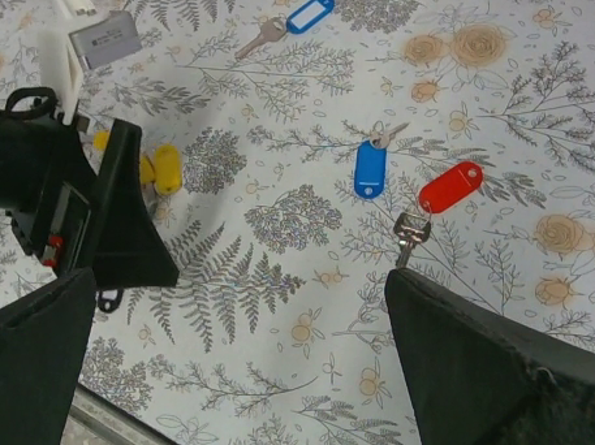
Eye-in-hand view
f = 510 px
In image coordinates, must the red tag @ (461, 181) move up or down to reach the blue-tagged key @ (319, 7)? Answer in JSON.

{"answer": "up"}

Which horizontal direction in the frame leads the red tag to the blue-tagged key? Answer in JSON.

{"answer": "left"}

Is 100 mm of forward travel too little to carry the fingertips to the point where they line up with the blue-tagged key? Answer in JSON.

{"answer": true}

